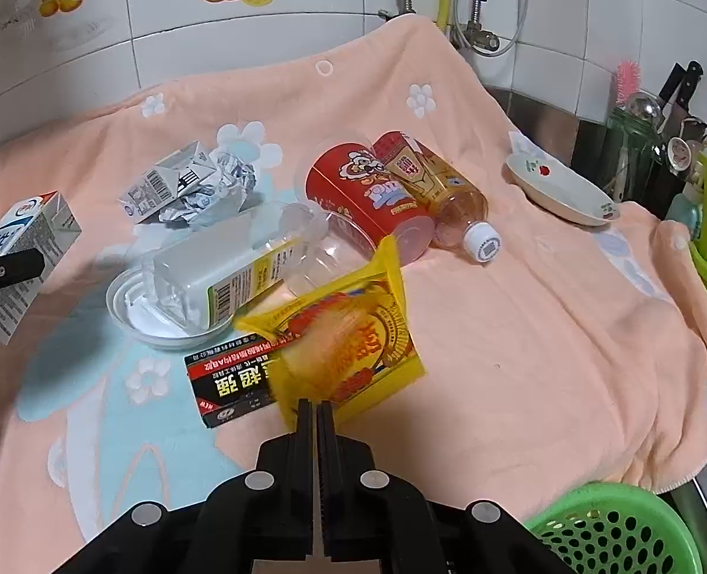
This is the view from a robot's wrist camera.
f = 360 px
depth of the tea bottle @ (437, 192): 0.295 m
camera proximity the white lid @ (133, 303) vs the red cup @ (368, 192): the white lid
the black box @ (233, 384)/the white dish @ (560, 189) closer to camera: the black box
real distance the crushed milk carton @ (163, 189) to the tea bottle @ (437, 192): 0.250 m
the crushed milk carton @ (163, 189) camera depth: 0.298 m
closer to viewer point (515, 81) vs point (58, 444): point (58, 444)
